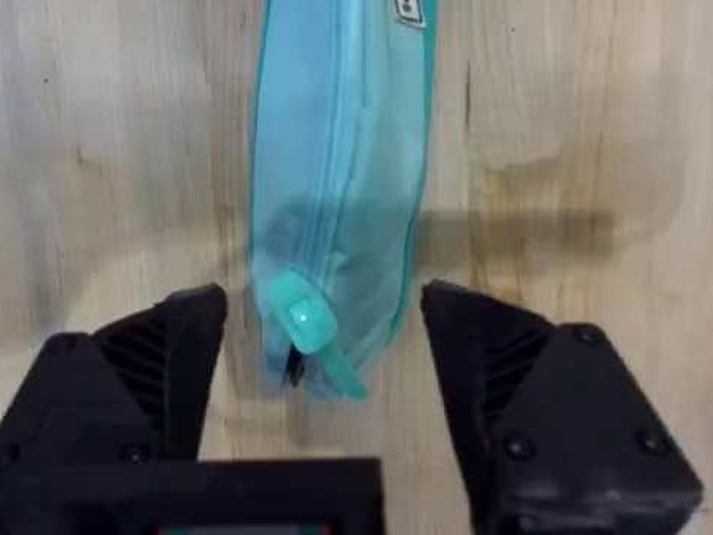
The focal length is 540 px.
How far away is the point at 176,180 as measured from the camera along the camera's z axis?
291mm

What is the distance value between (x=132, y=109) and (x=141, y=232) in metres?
0.067

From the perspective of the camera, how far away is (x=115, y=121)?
28.6cm

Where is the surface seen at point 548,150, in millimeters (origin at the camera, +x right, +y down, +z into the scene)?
(97, -59, 282)

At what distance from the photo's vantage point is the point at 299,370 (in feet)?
0.744

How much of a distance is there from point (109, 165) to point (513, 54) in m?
0.220

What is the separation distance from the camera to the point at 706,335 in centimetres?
29.5

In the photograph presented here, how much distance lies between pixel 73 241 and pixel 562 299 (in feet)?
0.886

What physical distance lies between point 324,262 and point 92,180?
0.554 feet

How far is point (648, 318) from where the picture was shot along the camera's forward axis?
29.4 cm

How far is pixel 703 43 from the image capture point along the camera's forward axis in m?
0.272

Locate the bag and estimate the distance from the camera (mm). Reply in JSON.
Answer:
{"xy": [343, 164], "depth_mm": 193}

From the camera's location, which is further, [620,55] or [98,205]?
[98,205]

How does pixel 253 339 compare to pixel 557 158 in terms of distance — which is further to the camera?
pixel 253 339

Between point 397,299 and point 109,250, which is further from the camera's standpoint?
point 109,250

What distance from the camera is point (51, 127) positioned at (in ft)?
0.944

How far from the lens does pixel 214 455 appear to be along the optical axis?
317 millimetres

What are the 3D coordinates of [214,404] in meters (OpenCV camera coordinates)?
(-0.082, 0.080, 0.311)
